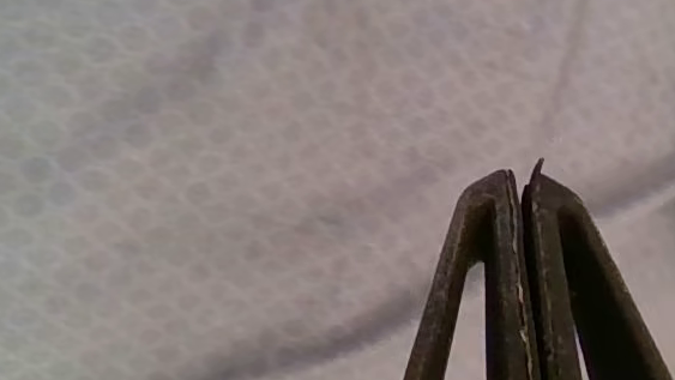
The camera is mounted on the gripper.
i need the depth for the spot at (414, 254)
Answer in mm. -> 254 mm
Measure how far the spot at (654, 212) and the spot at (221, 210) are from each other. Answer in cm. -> 16.8 cm
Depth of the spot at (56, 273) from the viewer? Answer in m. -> 0.216 m
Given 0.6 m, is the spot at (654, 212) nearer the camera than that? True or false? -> true
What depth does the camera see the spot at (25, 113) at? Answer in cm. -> 20.1 cm
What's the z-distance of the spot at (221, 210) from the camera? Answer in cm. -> 22.5 cm
